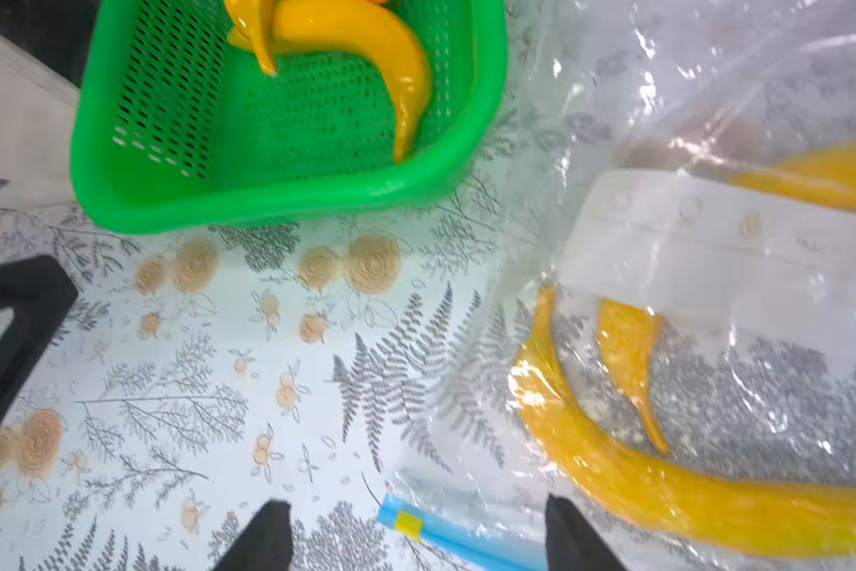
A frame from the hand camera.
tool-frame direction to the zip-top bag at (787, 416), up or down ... Down.
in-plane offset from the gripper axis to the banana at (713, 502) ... Right by 14 cm, down by 10 cm.
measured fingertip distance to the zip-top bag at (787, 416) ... 23 cm.
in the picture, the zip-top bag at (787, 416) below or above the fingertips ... Above.
